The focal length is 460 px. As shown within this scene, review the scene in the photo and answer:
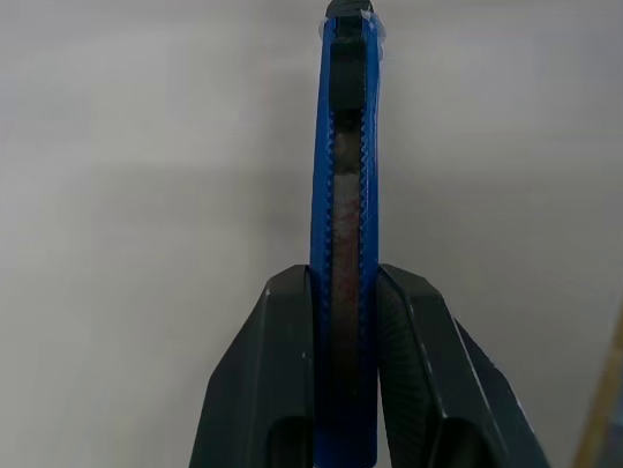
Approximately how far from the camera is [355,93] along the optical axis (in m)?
0.10

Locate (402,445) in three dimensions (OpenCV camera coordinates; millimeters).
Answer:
(14, 32, 68)

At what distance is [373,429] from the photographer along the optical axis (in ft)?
0.26

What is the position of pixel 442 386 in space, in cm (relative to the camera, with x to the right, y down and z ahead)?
(1.8, 2.1, 6.0)

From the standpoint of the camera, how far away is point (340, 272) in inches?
3.38

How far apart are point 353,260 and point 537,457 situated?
4.4cm

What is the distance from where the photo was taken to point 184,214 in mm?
126

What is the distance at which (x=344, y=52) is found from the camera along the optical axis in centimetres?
10.4

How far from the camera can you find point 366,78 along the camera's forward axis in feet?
0.33

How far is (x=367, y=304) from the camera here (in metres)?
0.08

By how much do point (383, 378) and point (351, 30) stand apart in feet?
0.26

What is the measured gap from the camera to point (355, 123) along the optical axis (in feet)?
0.32

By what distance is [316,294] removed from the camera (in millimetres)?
85

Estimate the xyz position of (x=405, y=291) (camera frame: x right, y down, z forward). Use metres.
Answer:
(0.016, 0.010, 0.076)
